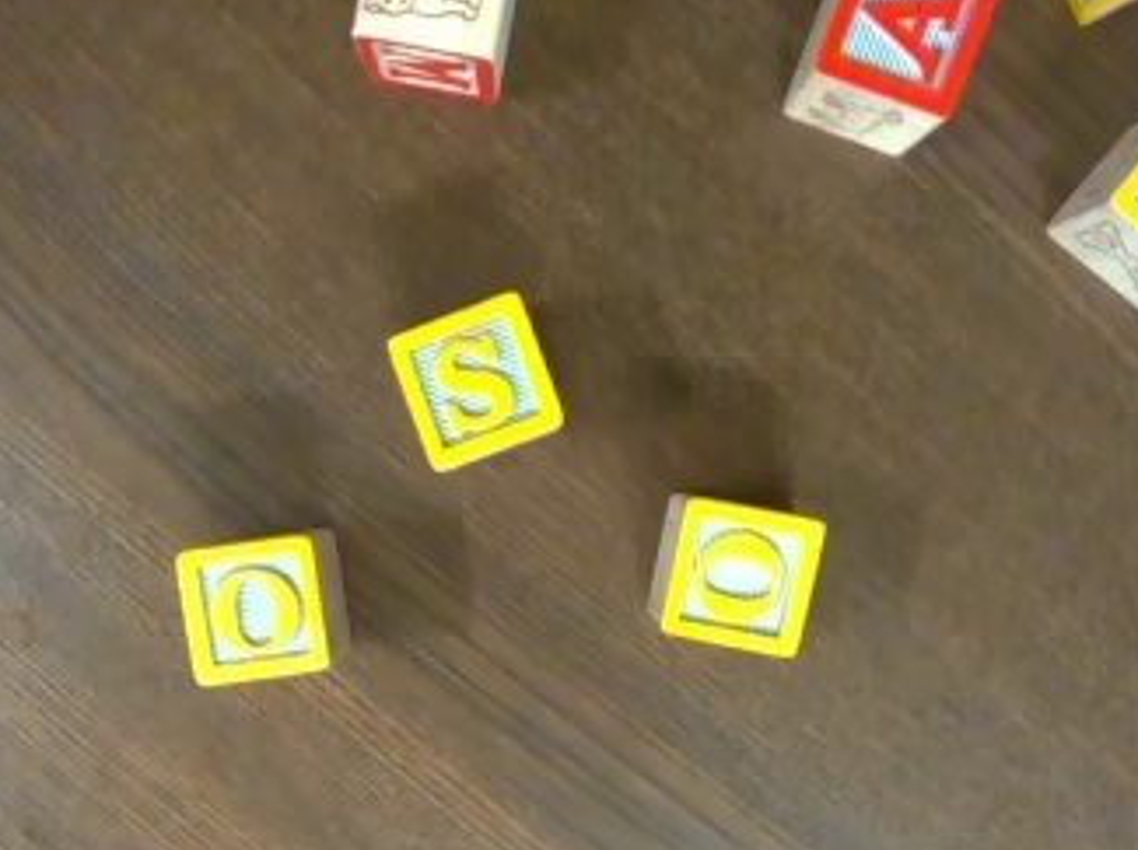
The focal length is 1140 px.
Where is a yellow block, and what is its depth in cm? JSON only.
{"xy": [470, 362], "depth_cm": 24.2}
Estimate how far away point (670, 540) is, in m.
0.256
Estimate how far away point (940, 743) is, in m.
0.278
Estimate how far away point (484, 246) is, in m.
0.269
